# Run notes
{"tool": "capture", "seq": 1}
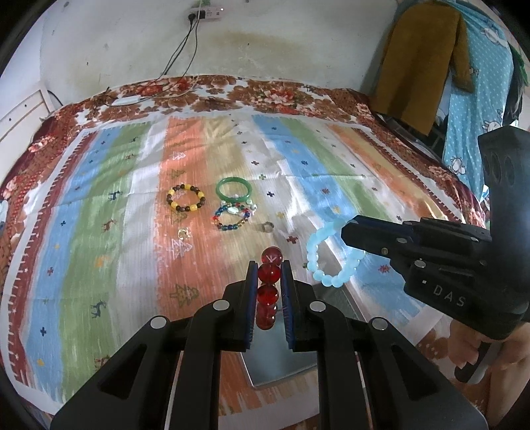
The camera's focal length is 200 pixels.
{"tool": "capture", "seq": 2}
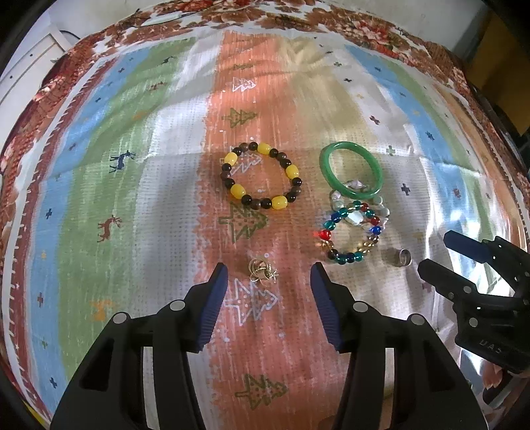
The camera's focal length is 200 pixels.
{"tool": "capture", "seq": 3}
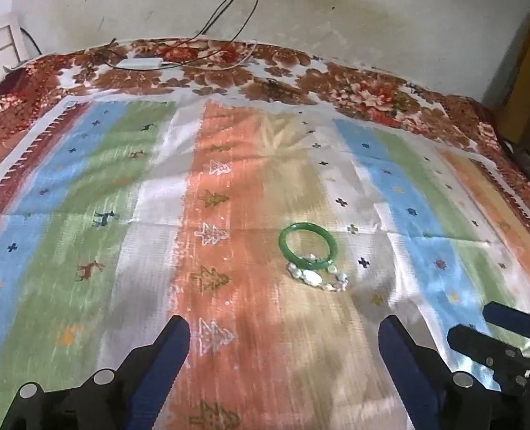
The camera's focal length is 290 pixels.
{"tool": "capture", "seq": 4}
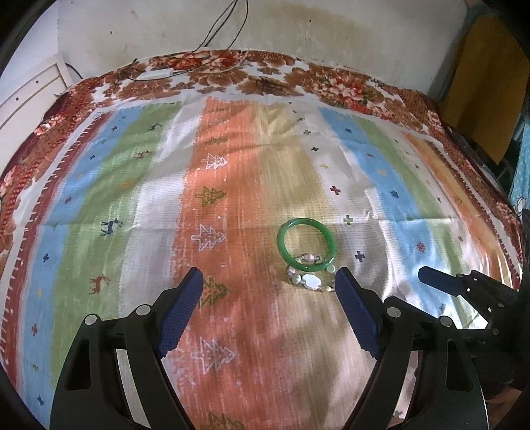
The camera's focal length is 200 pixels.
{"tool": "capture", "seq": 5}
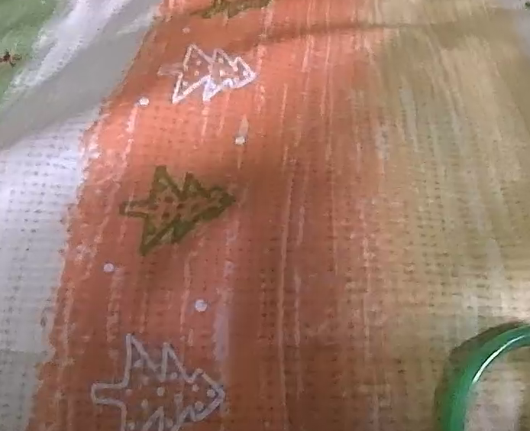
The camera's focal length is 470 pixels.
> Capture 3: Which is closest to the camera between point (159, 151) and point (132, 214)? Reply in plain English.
Point (132, 214) is in front.
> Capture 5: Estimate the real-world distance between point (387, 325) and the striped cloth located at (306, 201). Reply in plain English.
Roughly 5.3 centimeters in a straight line.
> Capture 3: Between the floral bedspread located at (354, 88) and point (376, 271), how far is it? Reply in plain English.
Best guess: 73.1 centimeters.
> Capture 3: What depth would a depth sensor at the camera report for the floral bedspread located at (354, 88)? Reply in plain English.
Close to 87.1 centimeters.
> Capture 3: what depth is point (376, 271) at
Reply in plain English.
35.0 centimeters, roughly.
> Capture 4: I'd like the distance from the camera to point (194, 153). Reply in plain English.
Maybe 32.3 centimeters.
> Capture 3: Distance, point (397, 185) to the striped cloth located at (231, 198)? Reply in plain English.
It comes to 32.1 centimeters.
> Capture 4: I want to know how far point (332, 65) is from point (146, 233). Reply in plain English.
My estimate is 98.1 centimeters.
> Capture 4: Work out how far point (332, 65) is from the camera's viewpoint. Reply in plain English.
Point (332, 65) sits about 71.2 centimeters away.
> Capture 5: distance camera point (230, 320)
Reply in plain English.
Close to 14.3 centimeters.
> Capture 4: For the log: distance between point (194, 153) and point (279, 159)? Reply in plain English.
Around 15.0 centimeters.
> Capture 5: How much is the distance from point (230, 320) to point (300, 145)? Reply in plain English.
That's roughly 7.5 centimeters.
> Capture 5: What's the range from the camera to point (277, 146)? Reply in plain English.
I'd say 18.2 centimeters.
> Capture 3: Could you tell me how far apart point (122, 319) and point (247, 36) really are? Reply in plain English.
Just about 97.4 centimeters.
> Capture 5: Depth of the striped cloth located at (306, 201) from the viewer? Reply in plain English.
Roughly 16.6 centimeters.
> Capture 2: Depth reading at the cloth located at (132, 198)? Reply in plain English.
17.1 centimeters.
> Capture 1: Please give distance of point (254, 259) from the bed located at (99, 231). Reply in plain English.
roughly 29.2 centimeters
